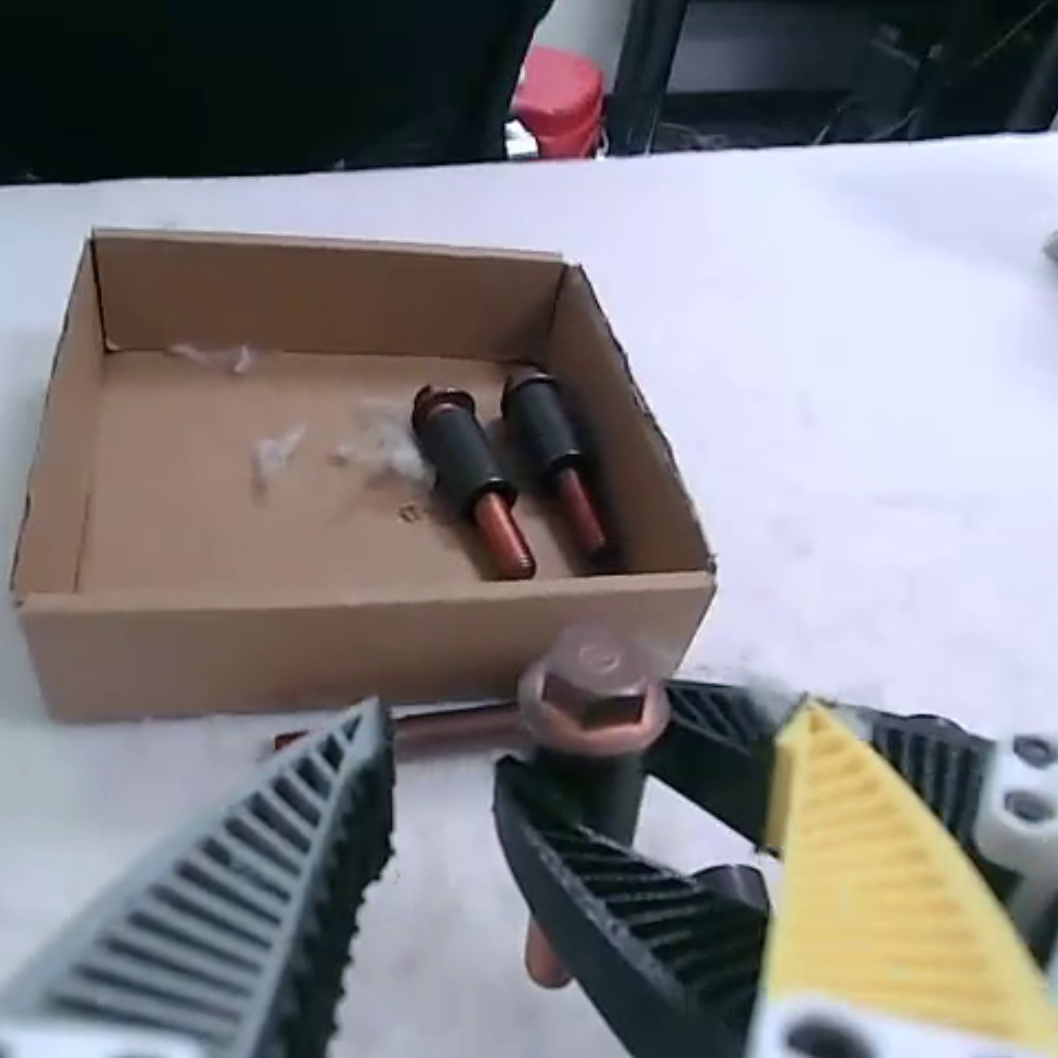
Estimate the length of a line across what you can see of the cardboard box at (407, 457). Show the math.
Real span ≈ 16.8 cm
Opposite edges: (30, 480), (663, 443)
Span in the image = sqrt((663 - 30)^2 + (480 - 443)^2) = 634 px
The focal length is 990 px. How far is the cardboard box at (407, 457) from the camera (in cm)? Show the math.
Distance = focal length * real span / span in the image = 990 * 16.8 / 634 = 26.2 cm
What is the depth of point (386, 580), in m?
0.289
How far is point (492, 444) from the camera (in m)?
0.337
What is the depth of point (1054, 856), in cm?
12.5
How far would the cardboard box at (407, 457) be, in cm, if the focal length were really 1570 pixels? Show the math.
Distance = focal length * real span / span in the image = 1570 * 16.8 / 634 = 41.6 cm
